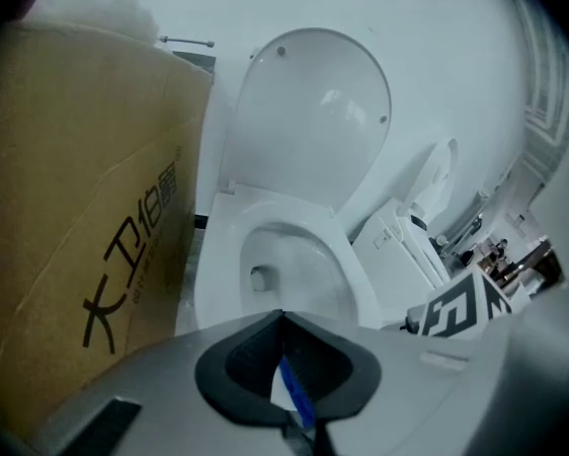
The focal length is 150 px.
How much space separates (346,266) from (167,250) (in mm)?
443

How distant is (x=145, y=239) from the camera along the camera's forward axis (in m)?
0.197

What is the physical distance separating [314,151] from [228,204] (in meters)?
0.229

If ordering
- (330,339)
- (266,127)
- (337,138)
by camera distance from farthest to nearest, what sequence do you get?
(337,138)
(266,127)
(330,339)

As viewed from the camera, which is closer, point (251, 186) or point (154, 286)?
point (154, 286)

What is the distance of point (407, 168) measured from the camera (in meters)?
0.699

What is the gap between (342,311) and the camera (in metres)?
0.318

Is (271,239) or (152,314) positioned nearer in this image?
(152,314)

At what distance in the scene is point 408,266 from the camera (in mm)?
608

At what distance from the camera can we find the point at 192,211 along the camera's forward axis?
1.934 feet

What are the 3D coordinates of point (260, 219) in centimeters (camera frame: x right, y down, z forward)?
(-5.1, -1.9, 32.7)

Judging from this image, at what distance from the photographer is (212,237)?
24.2 centimetres

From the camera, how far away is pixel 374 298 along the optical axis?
306 mm

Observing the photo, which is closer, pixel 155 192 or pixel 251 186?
pixel 155 192

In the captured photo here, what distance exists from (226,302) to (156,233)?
20.0 centimetres

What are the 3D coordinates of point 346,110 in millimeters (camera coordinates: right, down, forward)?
(140, -261, 284)

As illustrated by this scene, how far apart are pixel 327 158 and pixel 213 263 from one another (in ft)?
1.114

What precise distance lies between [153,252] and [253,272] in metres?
0.376

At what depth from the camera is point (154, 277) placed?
0.781 ft

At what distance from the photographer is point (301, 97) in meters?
0.255

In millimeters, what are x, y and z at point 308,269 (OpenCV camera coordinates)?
(73, 125, 454)

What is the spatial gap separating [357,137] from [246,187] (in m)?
0.299

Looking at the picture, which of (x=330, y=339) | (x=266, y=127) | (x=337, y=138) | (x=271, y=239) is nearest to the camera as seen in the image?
(x=330, y=339)
